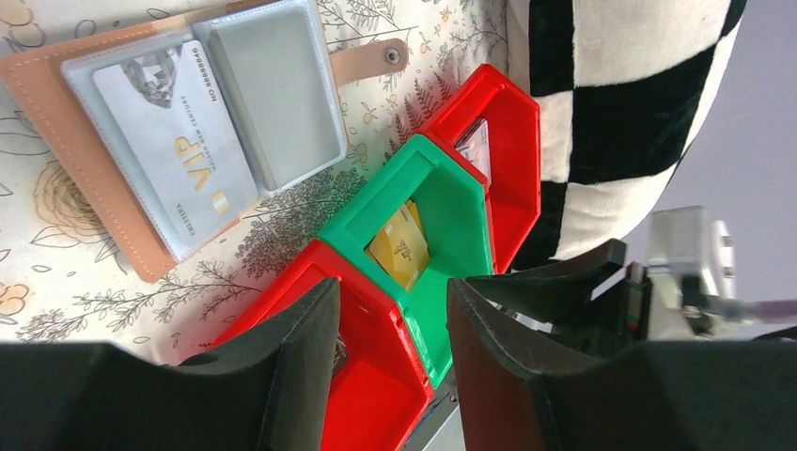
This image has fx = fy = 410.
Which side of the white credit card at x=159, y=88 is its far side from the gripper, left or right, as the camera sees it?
left

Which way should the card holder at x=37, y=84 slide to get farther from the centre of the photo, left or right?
left

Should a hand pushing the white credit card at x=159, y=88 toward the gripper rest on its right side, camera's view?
no

